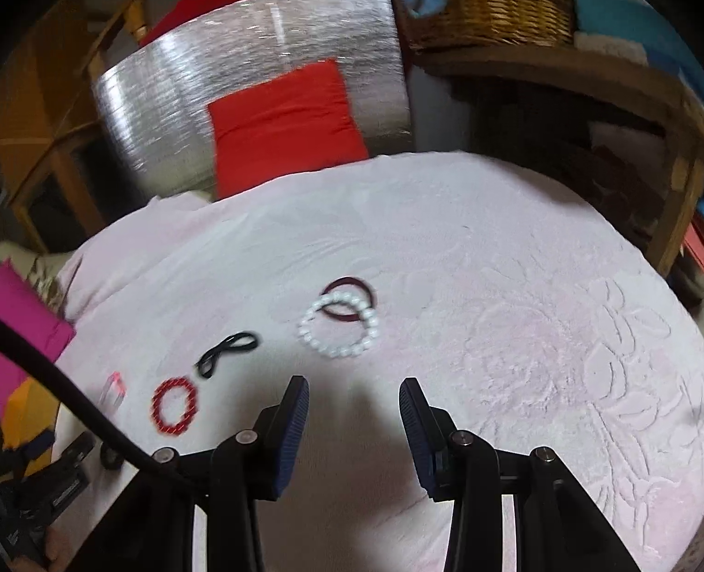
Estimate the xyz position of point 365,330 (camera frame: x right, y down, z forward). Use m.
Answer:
(0.011, 0.037, 0.233)

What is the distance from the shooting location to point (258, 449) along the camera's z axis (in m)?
0.070

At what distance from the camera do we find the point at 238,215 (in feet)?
1.604

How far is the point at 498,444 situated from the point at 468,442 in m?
0.111

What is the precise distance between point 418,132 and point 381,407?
0.927 meters

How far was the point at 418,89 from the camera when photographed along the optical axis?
2.461ft

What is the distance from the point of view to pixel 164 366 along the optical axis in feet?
0.813

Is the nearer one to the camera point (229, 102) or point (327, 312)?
point (327, 312)

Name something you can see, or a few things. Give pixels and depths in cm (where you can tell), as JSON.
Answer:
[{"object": "silver foil panel", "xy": [253, 61]}, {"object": "black clip", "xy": [228, 346], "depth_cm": 23.6}, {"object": "red bead bracelet", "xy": [175, 404]}, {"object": "dark ring", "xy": [111, 457]}, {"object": "white pearl bracelet", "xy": [340, 325]}, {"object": "dark red bangle", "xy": [366, 285]}]

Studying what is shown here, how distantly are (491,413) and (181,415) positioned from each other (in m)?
0.252

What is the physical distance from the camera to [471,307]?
0.232m

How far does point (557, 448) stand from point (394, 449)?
11.4 centimetres

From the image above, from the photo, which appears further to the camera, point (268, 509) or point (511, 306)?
point (511, 306)

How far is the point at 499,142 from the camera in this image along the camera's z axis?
0.779 metres

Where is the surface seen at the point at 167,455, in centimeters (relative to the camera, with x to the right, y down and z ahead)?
(-5.6, 4.9, 6.1)

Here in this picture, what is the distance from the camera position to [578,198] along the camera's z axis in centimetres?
35.6

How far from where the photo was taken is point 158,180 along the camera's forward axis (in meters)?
0.805

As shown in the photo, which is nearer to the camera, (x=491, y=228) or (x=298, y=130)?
(x=491, y=228)
